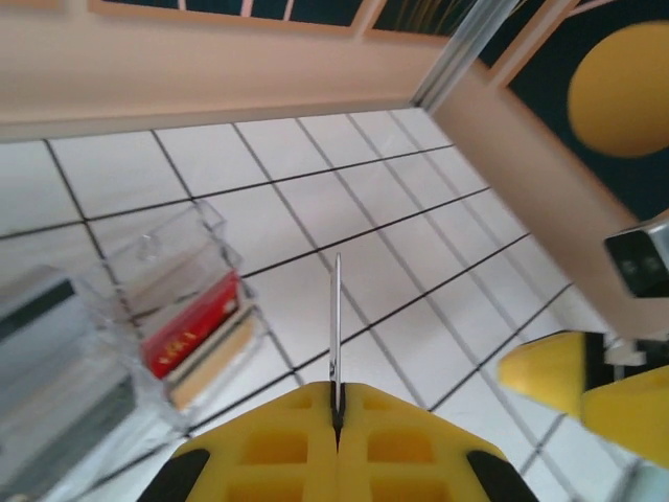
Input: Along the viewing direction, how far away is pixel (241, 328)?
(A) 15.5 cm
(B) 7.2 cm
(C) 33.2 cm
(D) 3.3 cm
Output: C
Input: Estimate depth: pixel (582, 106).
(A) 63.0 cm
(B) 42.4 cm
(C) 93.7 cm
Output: A
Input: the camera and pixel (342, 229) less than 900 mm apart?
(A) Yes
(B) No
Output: A
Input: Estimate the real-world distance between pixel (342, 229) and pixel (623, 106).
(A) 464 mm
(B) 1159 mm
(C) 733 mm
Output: A
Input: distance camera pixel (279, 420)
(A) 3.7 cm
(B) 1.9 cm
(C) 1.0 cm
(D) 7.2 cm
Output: D
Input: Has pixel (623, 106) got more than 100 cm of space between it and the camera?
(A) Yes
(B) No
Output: B
